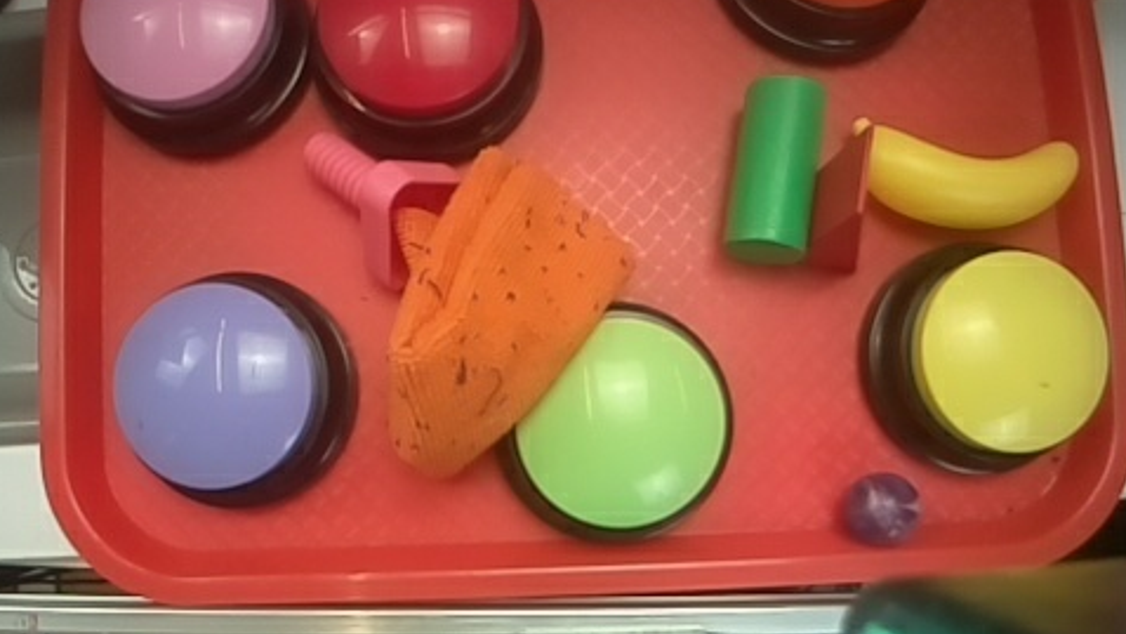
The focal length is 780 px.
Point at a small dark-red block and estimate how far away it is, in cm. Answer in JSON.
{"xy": [846, 203], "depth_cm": 25.9}
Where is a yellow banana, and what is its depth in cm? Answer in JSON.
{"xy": [974, 180], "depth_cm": 27.7}
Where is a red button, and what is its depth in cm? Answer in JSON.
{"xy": [425, 24], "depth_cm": 26.2}
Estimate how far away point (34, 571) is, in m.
0.293
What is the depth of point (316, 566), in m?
0.286
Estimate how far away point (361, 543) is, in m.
0.293
